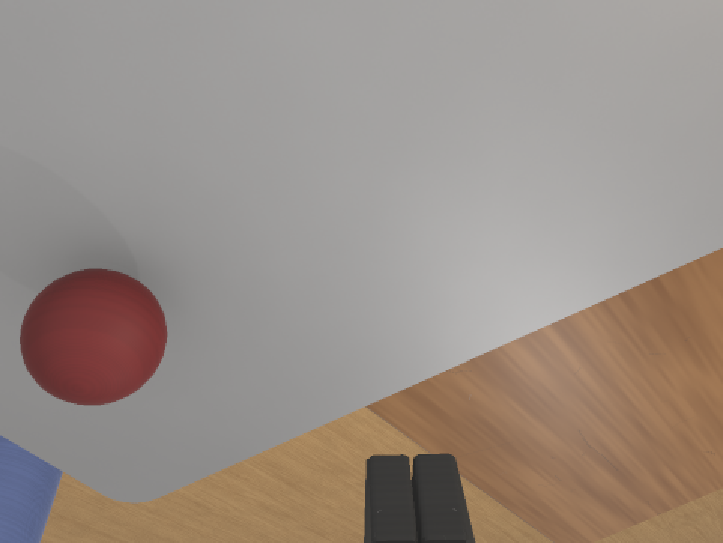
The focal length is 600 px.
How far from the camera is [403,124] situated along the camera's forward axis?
6.52 inches

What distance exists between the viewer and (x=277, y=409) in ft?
0.776

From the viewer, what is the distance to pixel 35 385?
21.5 centimetres

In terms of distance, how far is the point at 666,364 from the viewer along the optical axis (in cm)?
24.6

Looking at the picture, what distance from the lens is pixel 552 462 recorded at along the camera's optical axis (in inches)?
11.16

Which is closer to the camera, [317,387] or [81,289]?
[81,289]

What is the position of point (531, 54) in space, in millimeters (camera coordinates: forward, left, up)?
(157, -44, 56)

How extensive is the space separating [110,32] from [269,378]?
130mm

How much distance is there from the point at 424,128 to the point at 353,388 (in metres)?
0.110

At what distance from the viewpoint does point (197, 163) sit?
16.7cm

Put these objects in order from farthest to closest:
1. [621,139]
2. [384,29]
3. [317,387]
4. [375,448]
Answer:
[375,448], [317,387], [621,139], [384,29]

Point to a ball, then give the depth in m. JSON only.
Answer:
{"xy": [93, 337], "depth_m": 0.158}

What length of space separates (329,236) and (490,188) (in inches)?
2.01

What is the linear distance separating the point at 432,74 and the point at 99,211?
102 millimetres

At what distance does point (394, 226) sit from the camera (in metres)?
0.187

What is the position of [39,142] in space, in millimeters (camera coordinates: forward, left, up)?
(158, 85, 34)

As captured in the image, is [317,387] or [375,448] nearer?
[317,387]

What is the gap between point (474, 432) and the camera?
0.862 feet
